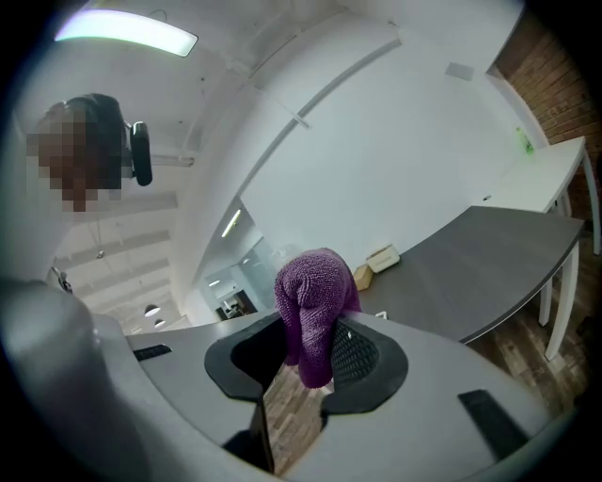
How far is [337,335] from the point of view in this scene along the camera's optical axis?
0.083 m

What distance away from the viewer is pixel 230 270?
408.0cm

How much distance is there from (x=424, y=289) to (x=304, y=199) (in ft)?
3.335

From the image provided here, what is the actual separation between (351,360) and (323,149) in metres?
1.222

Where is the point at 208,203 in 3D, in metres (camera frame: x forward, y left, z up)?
(1.744, 1.382, 0.499)

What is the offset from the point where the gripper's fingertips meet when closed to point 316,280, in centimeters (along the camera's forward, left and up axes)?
(-2.4, -1.3, 2.9)

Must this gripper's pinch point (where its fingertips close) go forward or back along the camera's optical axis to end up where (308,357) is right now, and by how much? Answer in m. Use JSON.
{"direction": "back", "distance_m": 0.022}

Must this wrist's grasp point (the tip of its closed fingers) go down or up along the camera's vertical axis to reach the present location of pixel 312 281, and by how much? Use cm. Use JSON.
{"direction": "up", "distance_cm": 2.8}

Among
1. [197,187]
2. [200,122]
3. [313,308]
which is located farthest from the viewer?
[197,187]

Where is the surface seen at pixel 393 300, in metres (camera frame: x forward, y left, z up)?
(0.554, -0.398, -0.281)

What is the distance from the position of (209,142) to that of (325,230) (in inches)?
80.61

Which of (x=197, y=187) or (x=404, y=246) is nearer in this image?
(x=404, y=246)

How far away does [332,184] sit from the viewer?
1034 mm

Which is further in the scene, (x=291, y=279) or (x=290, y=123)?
(x=290, y=123)

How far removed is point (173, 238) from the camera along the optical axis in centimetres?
284.6

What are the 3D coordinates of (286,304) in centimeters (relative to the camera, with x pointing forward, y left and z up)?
(8.5, 1.2, -4.2)

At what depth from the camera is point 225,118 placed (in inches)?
52.74

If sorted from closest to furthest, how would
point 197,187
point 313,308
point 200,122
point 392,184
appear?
point 313,308 < point 392,184 < point 200,122 < point 197,187

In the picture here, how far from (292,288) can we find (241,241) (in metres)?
4.105

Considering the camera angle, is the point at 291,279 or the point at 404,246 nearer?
the point at 291,279

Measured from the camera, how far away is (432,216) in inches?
30.11

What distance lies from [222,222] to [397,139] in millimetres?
2069

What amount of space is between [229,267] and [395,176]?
15.272ft

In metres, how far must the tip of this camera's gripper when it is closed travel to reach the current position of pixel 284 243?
1.252

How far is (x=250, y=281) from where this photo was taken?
4037mm

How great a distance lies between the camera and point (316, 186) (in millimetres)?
1093

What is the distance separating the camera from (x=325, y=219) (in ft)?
3.659
